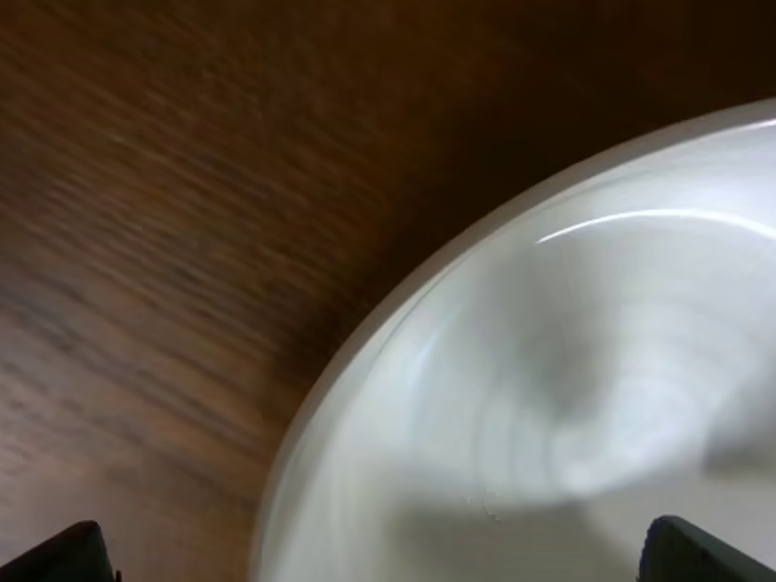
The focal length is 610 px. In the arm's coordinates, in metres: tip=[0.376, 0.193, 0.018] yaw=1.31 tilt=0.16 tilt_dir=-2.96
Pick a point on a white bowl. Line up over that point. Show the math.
White bowl: at (677, 345)
Spot straight below the gripper: (387, 474)
Error right in the image ≈ 0.051 m
Error up in the image ≈ 0.028 m
Image right, in the arm's axes = (cos(yaw), sin(yaw)) = (cos(1.31), sin(1.31)) = (0.258, 0.966)
Image up, in the arm's axes = (-sin(yaw), cos(yaw)) = (-0.966, 0.258)
Move = error right * image right + error up * image up = 0.051 * (0.258, 0.966) + 0.028 * (-0.966, 0.258) = (-0.014, 0.056) m
Target = tip + move = (0.376, 0.193) + (-0.014, 0.056) = (0.362, 0.249) m
Distance to move = sqrt((-0.014)^2 + 0.056^2) = 0.058 m
Lined up already (within 0.02 m)? 0.058 >= 0.02, so no
